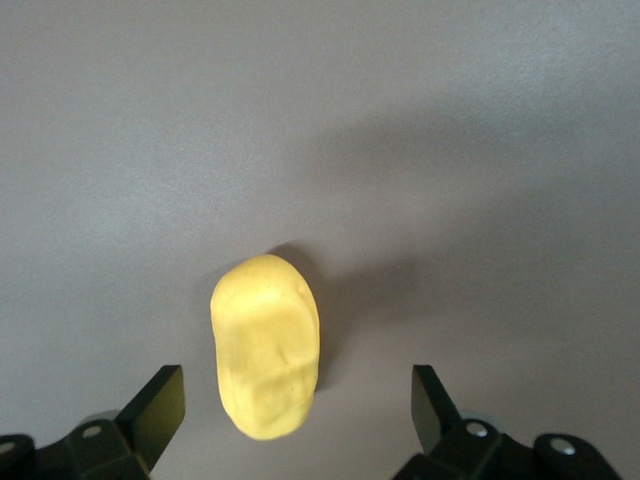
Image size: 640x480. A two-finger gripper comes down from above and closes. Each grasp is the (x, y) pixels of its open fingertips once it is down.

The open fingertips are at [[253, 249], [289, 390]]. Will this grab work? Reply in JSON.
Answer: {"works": false, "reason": "finger_hits_object"}

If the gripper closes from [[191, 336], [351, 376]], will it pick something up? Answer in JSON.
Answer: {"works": true}

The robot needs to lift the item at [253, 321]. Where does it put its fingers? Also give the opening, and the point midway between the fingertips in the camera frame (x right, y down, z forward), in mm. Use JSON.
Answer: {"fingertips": [[208, 337], [341, 329]], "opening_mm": 71, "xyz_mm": [-26, 47, 204]}

